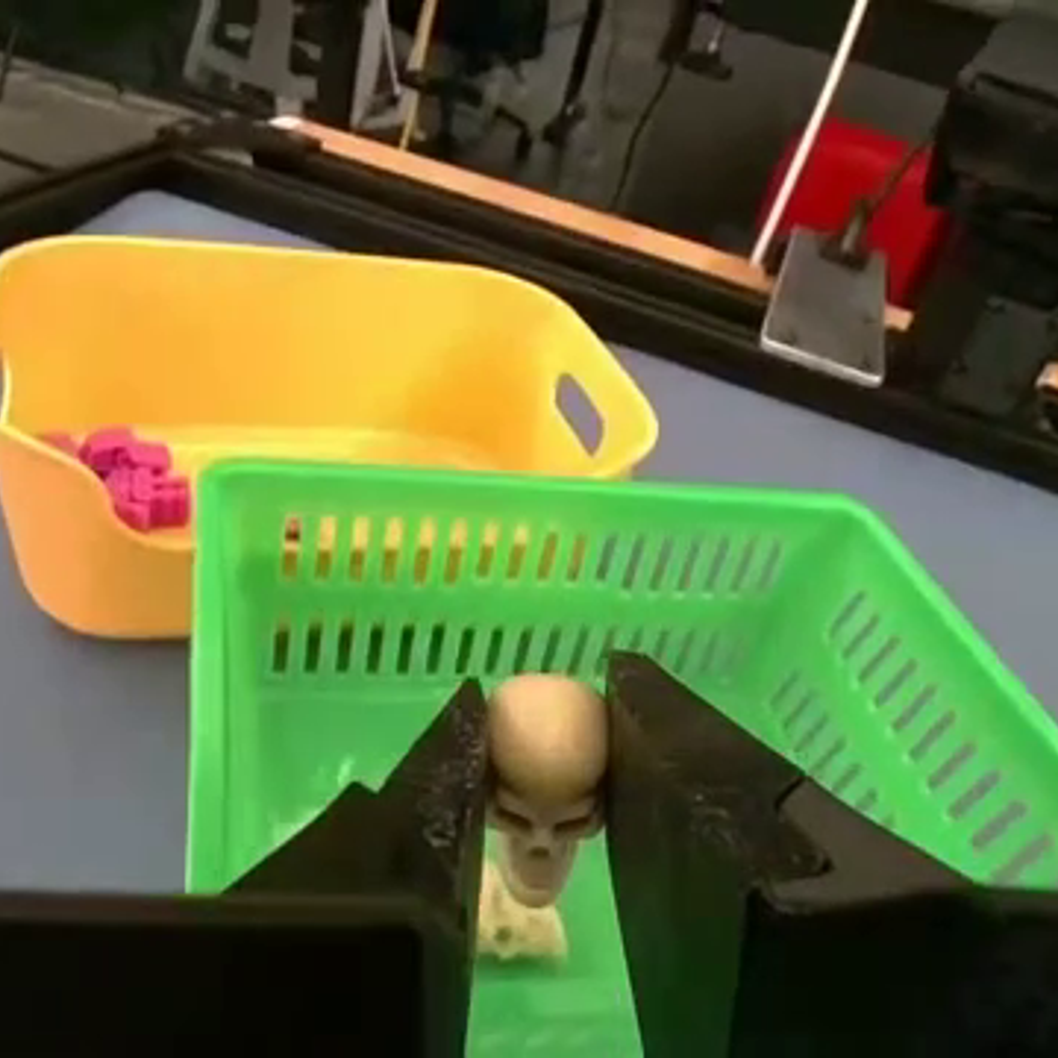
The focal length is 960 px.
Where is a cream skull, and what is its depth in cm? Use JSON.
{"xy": [548, 721], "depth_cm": 9.7}
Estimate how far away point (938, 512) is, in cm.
33.4
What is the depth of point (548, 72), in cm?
328.8
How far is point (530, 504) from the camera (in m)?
0.200
